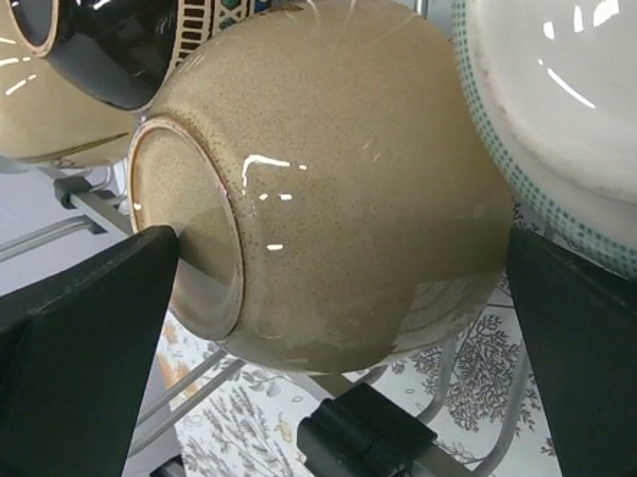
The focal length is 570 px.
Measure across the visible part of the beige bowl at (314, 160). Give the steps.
Real span ≈ 9.2 cm
Opposite edges: (245, 22), (384, 360)
Span in pixels = √((384 - 245)² + (360 - 22)²) = 365 px
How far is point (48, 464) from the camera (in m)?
0.087
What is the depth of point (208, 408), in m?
0.404
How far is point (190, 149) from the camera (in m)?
0.127
